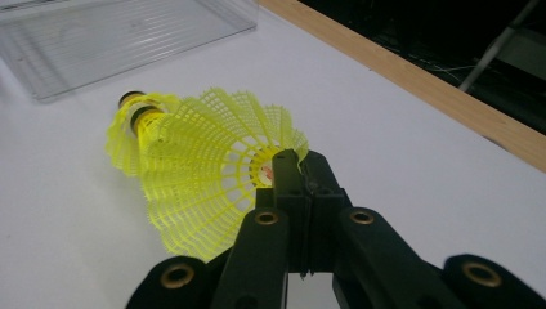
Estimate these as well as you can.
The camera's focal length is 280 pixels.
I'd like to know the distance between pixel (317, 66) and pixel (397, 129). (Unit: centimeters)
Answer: roughly 11.5 centimeters
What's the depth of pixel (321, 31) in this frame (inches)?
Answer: Its depth is about 16.1 inches.
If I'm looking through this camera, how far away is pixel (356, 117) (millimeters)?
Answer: The depth is 274 millimeters.
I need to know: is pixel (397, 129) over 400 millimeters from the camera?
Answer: no
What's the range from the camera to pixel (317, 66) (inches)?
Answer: 12.6 inches.
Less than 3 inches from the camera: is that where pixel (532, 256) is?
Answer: no
